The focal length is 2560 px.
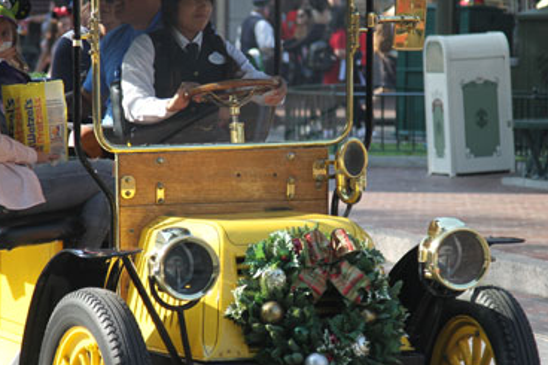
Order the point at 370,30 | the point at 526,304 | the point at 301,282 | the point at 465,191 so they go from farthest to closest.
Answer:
the point at 465,191 → the point at 526,304 → the point at 370,30 → the point at 301,282

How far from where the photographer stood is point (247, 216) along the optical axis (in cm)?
817

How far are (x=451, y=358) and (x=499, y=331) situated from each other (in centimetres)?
41

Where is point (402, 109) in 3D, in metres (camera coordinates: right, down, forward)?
(1.47, -0.83, 29.27)

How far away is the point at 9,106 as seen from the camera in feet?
29.0

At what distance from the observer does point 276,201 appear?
8489 mm

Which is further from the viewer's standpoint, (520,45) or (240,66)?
(520,45)

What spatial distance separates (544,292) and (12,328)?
6226mm

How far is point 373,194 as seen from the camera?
21455 mm

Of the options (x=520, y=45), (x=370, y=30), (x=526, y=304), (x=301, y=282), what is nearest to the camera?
(x=301, y=282)

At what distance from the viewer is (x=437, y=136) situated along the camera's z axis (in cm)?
2463

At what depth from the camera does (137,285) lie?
7.40 metres

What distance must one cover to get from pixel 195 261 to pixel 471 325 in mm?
971

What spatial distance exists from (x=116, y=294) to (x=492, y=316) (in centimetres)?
115

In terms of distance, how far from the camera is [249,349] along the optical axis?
7481mm

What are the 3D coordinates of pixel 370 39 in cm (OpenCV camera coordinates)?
(34, -51, 907)

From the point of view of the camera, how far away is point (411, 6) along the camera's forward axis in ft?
28.1

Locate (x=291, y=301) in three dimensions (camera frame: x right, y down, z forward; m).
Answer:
(0.05, 0.35, 7.45)

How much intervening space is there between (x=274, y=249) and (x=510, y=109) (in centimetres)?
1757

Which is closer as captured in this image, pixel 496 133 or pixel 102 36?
pixel 102 36

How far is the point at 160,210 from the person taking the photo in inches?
321

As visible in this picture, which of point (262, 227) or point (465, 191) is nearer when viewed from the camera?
point (262, 227)

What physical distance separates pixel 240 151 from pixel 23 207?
733mm
